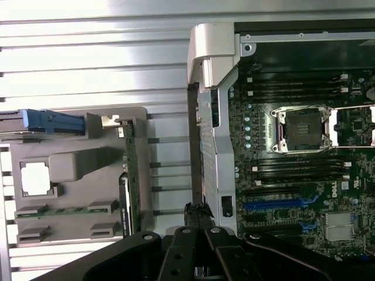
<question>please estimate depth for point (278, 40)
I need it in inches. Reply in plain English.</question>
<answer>8 in from the camera.</answer>
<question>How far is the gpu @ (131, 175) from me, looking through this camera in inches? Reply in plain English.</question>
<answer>Its depth is about 12 in.</answer>
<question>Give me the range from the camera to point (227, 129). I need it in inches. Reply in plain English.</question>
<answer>Roughly 9 in.</answer>
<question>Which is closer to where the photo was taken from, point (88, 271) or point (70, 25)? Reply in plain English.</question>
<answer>Pretty sure it's point (88, 271).</answer>
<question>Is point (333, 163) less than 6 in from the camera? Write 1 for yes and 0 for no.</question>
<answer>0</answer>
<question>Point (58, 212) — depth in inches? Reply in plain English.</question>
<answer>Approximately 14 in.</answer>
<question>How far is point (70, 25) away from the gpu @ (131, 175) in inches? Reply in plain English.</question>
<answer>It comes to 10 in.</answer>
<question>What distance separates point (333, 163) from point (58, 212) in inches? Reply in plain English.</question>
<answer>The distance is about 17 in.</answer>
